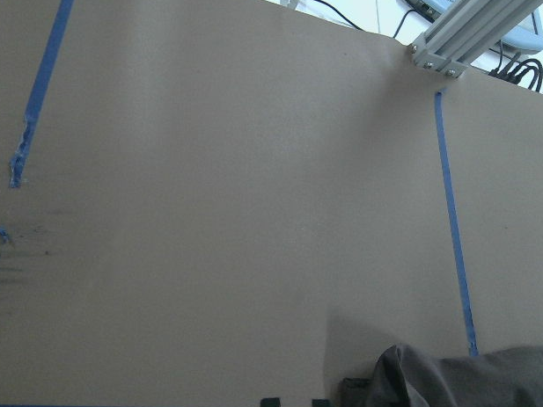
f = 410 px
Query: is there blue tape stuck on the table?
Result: yes, there is
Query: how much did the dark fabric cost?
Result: can't tell from a photo
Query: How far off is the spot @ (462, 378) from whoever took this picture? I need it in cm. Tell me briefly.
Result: About 35.0 centimetres.
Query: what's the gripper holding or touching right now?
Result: can't tell, the gripper isn't clearly visible
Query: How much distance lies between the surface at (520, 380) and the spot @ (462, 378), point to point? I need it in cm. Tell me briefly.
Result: approx 5.9 centimetres
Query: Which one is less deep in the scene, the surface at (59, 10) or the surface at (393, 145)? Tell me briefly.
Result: Going with the surface at (59, 10).
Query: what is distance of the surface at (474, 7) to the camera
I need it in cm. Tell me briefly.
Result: Around 40.6 centimetres.
